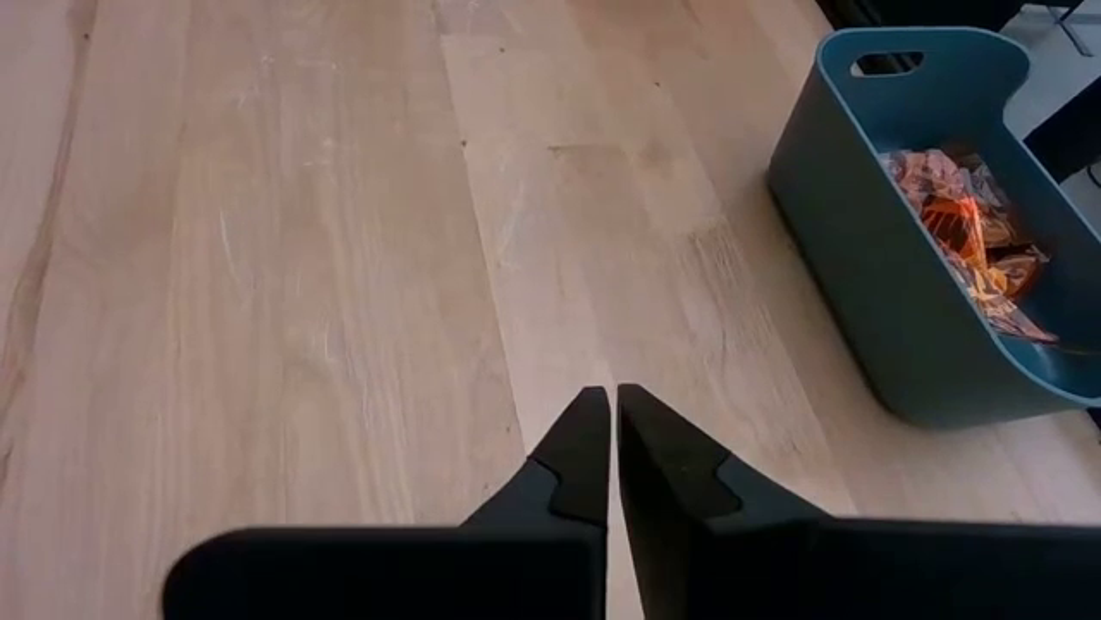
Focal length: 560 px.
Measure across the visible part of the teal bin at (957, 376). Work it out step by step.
Actual span ~ 14.2 cm
Edges: (816, 278), (1055, 185)
Span in the image = sqrt((1055 - 816)**2 + (278 - 185)**2) = 256 px
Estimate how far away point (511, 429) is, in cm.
23.8
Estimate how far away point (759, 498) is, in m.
0.063
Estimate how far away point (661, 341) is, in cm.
27.1
